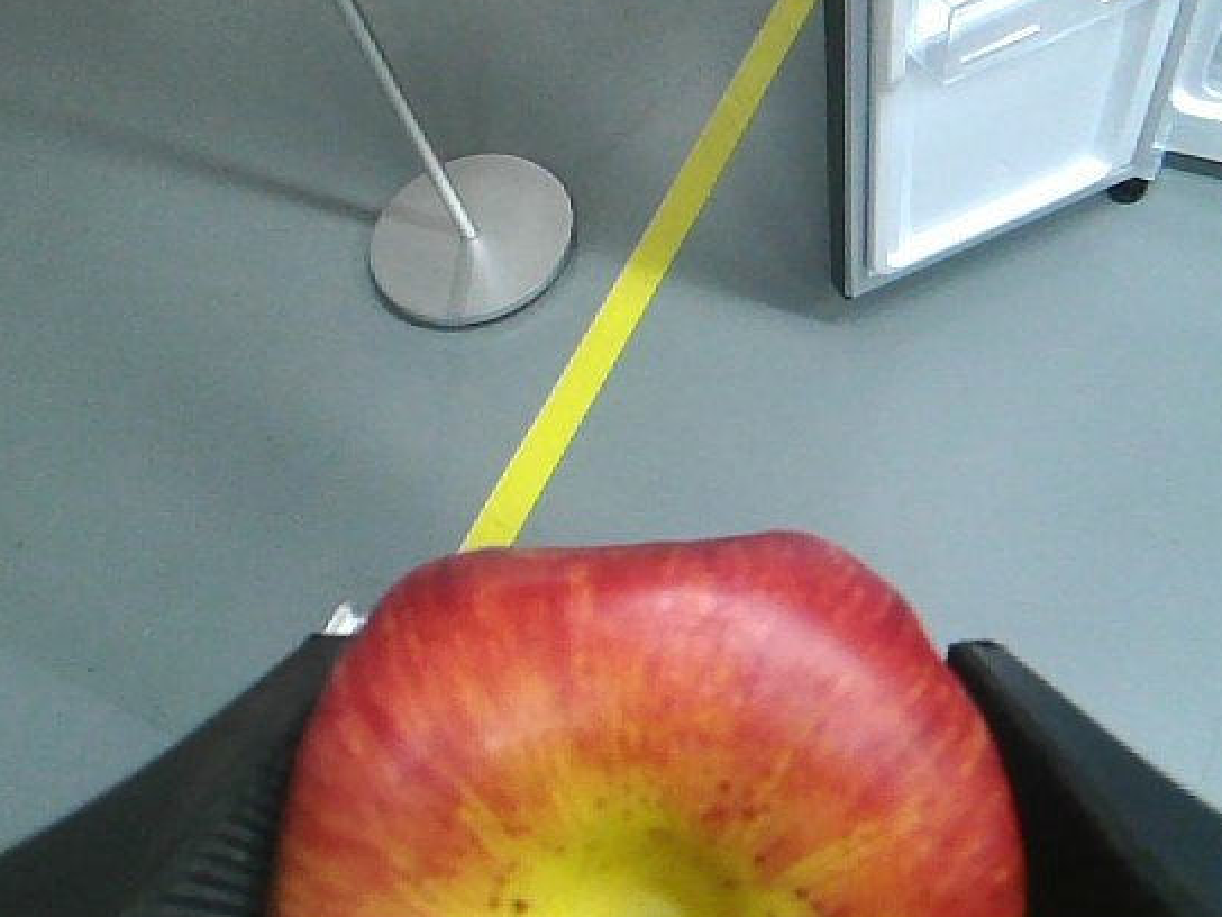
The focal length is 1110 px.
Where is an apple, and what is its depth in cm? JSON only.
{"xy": [645, 778], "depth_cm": 9.3}
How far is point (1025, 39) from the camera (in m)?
0.954
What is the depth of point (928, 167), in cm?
115.4
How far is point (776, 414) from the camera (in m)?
1.297
